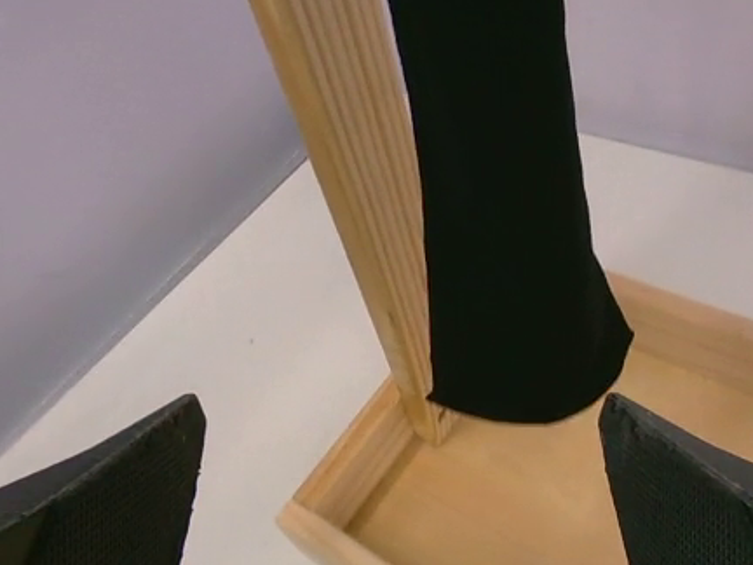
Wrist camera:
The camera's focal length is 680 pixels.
> Is the wooden tray at (483, 536) at a distance of less than 44 centimeters from the tips of the gripper fingers?
yes
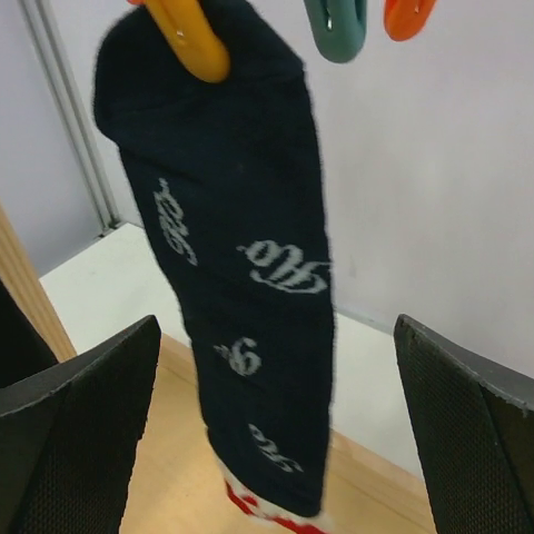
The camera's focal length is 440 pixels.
> Is the long dark navy fabric sock at (220, 158) at a distance of less than 9 centimeters from the tips of the gripper fingers?
yes
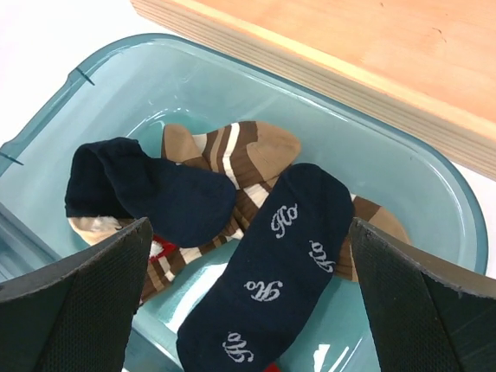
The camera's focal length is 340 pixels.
> Is the wooden tray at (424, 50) at a distance of less than 20 centimeters from the tips of the gripper fingers?
no
